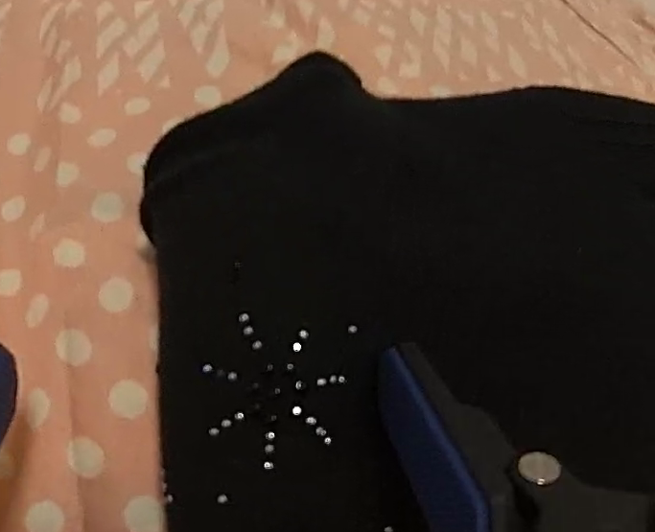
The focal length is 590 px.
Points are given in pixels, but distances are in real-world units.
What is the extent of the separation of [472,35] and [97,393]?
0.23 meters

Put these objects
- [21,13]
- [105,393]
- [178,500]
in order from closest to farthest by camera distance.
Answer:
[178,500], [105,393], [21,13]

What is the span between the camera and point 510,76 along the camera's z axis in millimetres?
248

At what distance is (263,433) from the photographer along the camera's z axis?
0.12 metres

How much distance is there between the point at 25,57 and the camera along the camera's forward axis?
192 mm

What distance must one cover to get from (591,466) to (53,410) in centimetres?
12.9

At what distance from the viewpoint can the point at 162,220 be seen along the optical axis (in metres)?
0.14

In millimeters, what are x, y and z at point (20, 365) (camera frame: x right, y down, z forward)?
(-74, 26, 129)

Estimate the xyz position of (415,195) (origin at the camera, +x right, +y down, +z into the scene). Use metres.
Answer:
(0.024, -0.018, 0.154)

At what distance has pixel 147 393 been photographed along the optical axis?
134mm

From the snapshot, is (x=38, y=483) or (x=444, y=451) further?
(x=38, y=483)

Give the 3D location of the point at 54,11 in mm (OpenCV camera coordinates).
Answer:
(-113, -108, 211)

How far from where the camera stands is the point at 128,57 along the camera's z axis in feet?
0.65

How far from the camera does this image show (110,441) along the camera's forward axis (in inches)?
4.92

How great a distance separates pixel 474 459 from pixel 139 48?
0.19m

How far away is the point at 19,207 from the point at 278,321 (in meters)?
0.09

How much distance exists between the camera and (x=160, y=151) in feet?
0.50

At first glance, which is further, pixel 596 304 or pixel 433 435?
pixel 596 304

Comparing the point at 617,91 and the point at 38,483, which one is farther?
the point at 617,91

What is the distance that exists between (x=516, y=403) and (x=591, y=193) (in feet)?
0.26

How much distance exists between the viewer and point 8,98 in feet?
0.59

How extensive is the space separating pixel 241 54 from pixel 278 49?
16 millimetres

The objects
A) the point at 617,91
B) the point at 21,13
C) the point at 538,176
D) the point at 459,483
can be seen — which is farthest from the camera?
the point at 617,91
